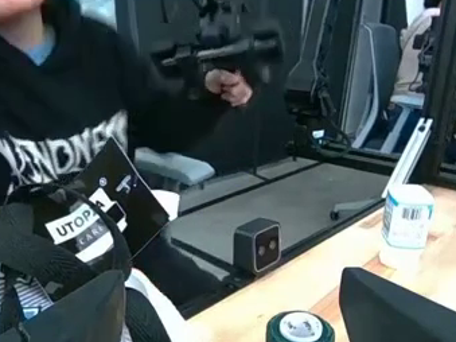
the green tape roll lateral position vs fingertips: Right: 0.055 meters.
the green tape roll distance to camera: 0.289 meters.
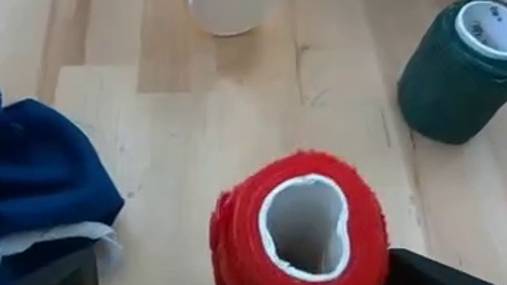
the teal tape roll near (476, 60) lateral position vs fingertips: Right: 0.103 meters.
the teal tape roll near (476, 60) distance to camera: 0.188 meters.
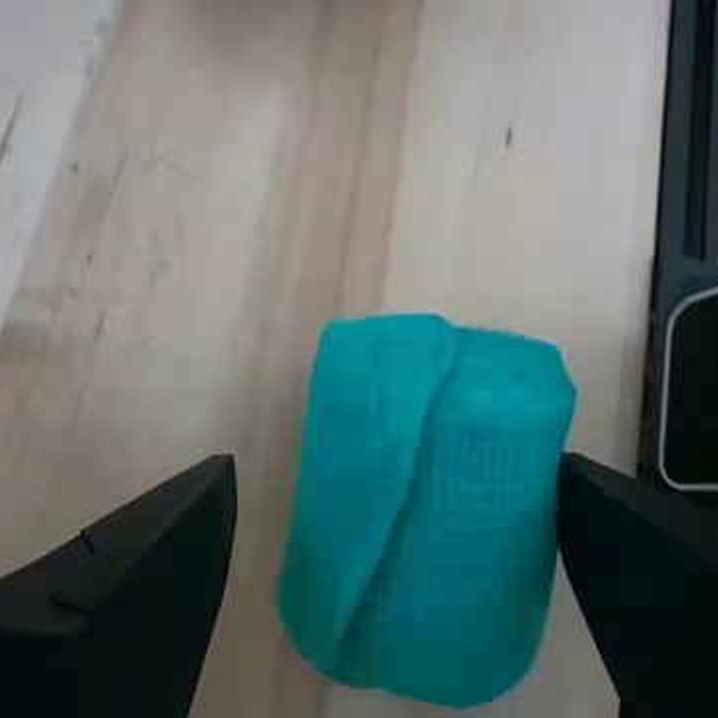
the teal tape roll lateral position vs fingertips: Right: 0.002 meters.
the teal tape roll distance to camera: 0.095 meters.
